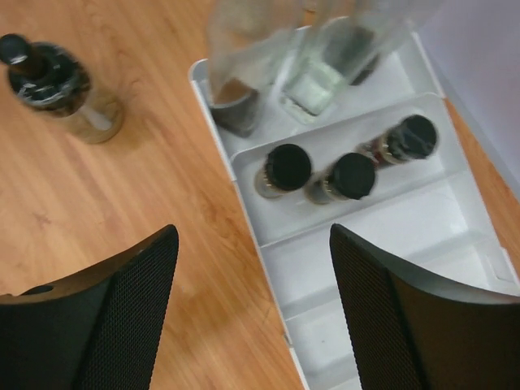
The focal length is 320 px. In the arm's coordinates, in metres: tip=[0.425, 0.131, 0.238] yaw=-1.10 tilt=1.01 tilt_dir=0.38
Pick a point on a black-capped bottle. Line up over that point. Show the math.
Black-capped bottle: at (49, 80)
Spot straight below the gripper: (228, 237)
Error right in the image ~ -0.149 m
Error up in the image ~ 0.122 m
Image right, in the arm's axes = (cos(yaw), sin(yaw)) = (cos(-1.10), sin(-1.10)) = (0.454, -0.891)
Image up, in the arm's axes = (-sin(yaw), cos(yaw)) = (0.891, 0.454)
Move = error right * image right + error up * image up = -0.149 * (0.454, -0.891) + 0.122 * (0.891, 0.454) = (0.041, 0.188) m
Target = tip + move = (0.425, 0.131) + (0.041, 0.188) = (0.466, 0.319) m
Length of the move = sqrt(0.041**2 + 0.188**2) = 0.192 m
Lined up before the move (within 0.02 m)? 0.192 >= 0.02, so no
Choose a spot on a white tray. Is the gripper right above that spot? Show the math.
White tray: at (425, 214)
Spot straight below the gripper: (228, 237)
Error right in the image ~ 0.242 m
Error up in the image ~ 0.028 m
Image right, in the arm's axes = (cos(yaw), sin(yaw)) = (cos(-1.10), sin(-1.10)) = (0.454, -0.891)
Image up, in the arm's axes = (-sin(yaw), cos(yaw)) = (0.891, 0.454)
Move = error right * image right + error up * image up = 0.242 * (0.454, -0.891) + 0.028 * (0.891, 0.454) = (0.135, -0.203) m
Target = tip + move = (0.425, 0.131) + (0.135, -0.203) = (0.560, -0.072) m
Length of the move = sqrt(0.135**2 + (-0.203)**2) = 0.244 m
Lined up (within 0.02 m)? 0.244 >= 0.02, so no
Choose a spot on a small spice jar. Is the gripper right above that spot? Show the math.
Small spice jar: at (286, 171)
Spot straight below the gripper: (228, 237)
Error right in the image ~ 0.042 m
Error up in the image ~ 0.055 m
Image right, in the arm's axes = (cos(yaw), sin(yaw)) = (cos(-1.10), sin(-1.10)) = (0.454, -0.891)
Image up, in the arm's axes = (-sin(yaw), cos(yaw)) = (0.891, 0.454)
Move = error right * image right + error up * image up = 0.042 * (0.454, -0.891) + 0.055 * (0.891, 0.454) = (0.068, -0.012) m
Target = tip + move = (0.425, 0.131) + (0.068, -0.012) = (0.493, 0.119) m
Length of the move = sqrt(0.068**2 + (-0.012)**2) = 0.069 m
Lined up (within 0.02 m)? 0.069 >= 0.02, so no
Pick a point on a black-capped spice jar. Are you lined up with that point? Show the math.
Black-capped spice jar: at (412, 140)
Spot straight below the gripper: (228, 237)
Error right in the image ~ 0.156 m
Error up in the image ~ 0.087 m
Image right, in the arm's axes = (cos(yaw), sin(yaw)) = (cos(-1.10), sin(-1.10)) = (0.454, -0.891)
Image up, in the arm's axes = (-sin(yaw), cos(yaw)) = (0.891, 0.454)
Move = error right * image right + error up * image up = 0.156 * (0.454, -0.891) + 0.087 * (0.891, 0.454) = (0.148, -0.099) m
Target = tip + move = (0.425, 0.131) + (0.148, -0.099) = (0.573, 0.032) m
Length of the move = sqrt(0.148**2 + (-0.099)**2) = 0.178 m
Lined up (within 0.02 m)? 0.178 >= 0.02, so no
